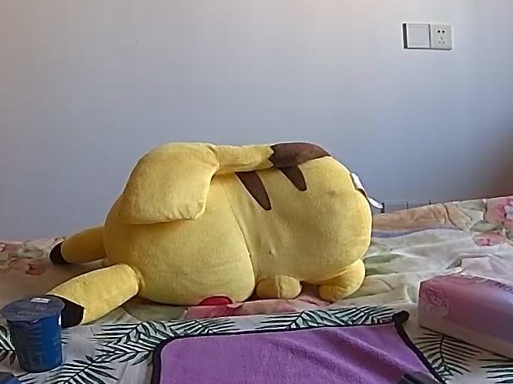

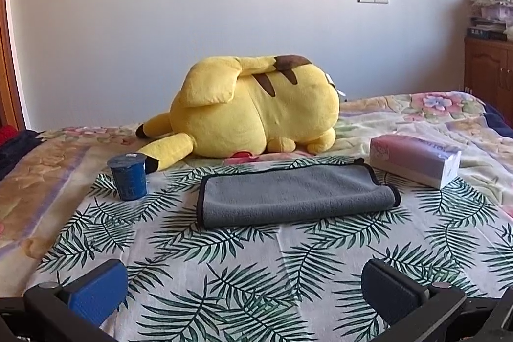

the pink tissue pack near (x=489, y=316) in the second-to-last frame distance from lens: 0.56 m
